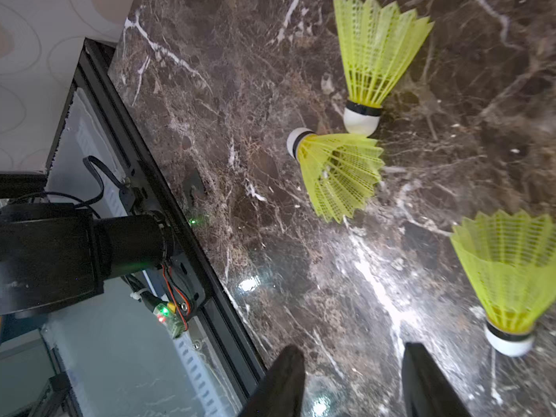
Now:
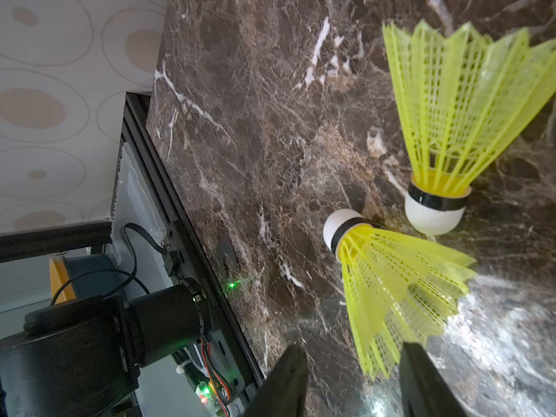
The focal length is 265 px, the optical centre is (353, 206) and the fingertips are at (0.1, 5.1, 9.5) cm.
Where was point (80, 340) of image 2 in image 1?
[67, 229]
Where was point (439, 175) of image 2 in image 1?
[362, 90]
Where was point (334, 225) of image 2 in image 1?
[293, 137]
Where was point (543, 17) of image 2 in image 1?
[423, 11]
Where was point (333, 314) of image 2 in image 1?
[289, 216]
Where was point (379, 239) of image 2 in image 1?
[323, 142]
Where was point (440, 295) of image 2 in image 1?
[364, 183]
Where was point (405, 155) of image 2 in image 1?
[346, 91]
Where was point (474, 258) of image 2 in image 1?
[384, 156]
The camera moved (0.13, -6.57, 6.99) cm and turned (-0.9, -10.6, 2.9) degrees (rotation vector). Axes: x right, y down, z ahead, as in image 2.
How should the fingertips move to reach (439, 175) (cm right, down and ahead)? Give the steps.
In image 1: (362, 90)
Lens distortion: small, but non-square pixels can throw off triangulation
Depth by eye: about 10.3 cm
Right of the camera = (x - centre x) * depth / focal length = (439 - 353) * 10.3 / 265 = 3.3 cm
Down from the camera = (y - centre y) * depth / focal length = (175 - 206) * 10.3 / 265 = -1.2 cm
From the fingertips = (right, down, depth) - fingertips = (3.3, -1.2, 10.3) - (0.1, 5.1, 9.5) = (3.2, -6.3, 0.8) cm
Is that point where the fingertips would close? no
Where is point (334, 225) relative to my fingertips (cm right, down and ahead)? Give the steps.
In image 1: (293, 137)
Lens distortion: small, but non-square pixels can throw off triangulation
Depth by eye: about 14.6 cm
Right of the camera = (x - centre x) * depth / focal length = (334 - 353) * 14.6 / 265 = -1.0 cm
Down from the camera = (y - centre y) * depth / focal length = (225 - 206) * 14.6 / 265 = 1.0 cm
From the fingertips = (right, down, depth) - fingertips = (-1.0, 1.0, 14.6) - (0.1, 5.1, 9.5) = (-1.1, -4.1, 5.1) cm
Is that point where the fingertips would close? no
